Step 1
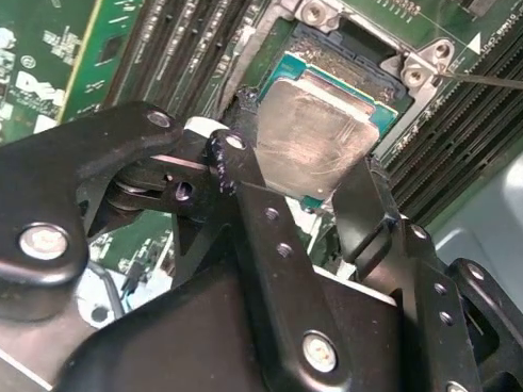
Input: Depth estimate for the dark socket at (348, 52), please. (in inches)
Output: 6.1
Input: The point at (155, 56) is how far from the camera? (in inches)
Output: 6.4
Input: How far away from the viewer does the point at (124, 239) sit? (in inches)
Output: 9.0
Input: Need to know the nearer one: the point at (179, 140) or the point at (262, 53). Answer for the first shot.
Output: point at (179, 140)
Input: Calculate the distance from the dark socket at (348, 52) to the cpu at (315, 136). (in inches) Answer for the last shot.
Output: 1.5
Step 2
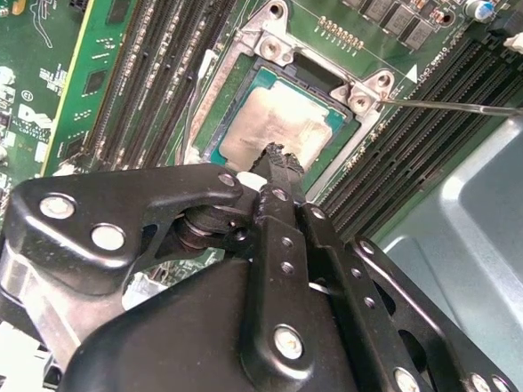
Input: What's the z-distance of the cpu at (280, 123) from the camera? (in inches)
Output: 6.3
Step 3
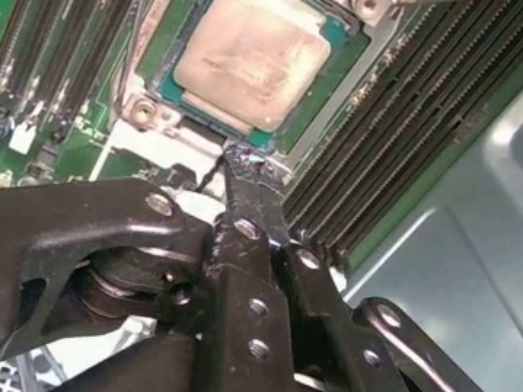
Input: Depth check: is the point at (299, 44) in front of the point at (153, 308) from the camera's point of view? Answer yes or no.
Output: No
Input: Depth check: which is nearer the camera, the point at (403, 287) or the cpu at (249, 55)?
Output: cpu at (249, 55)
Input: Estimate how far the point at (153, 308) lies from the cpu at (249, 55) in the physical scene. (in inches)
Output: 4.4
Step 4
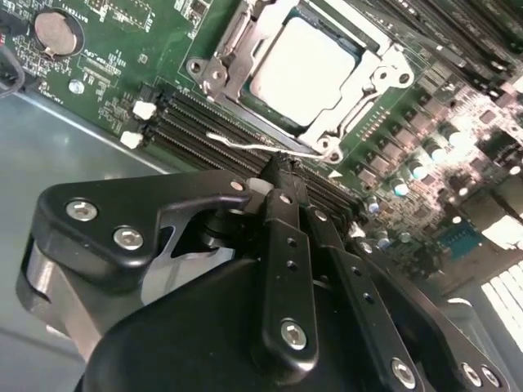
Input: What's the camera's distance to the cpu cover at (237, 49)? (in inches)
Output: 6.3
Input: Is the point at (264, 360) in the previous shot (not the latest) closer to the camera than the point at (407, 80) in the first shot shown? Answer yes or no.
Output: Yes
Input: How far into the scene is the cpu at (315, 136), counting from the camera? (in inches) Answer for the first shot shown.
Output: 5.6
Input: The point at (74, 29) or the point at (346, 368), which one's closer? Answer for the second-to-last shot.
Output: point at (346, 368)
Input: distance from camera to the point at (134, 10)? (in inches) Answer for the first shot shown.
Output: 5.7
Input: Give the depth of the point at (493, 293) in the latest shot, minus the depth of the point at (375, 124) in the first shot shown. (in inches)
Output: 1.9
